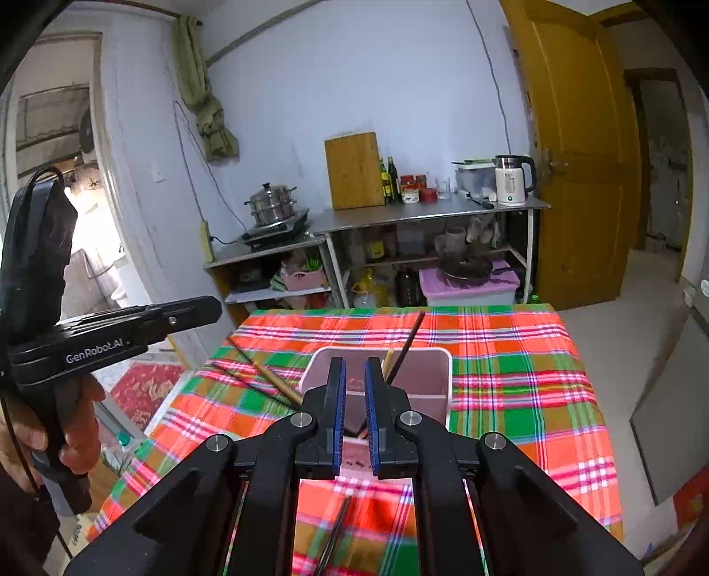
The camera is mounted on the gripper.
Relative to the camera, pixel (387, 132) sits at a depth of 1.4 meters.
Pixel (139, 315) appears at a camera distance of 0.1 meters.
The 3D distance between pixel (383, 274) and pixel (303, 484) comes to 1.5 meters.
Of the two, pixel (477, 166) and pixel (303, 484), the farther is pixel (477, 166).
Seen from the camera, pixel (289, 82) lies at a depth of 1.3 meters.
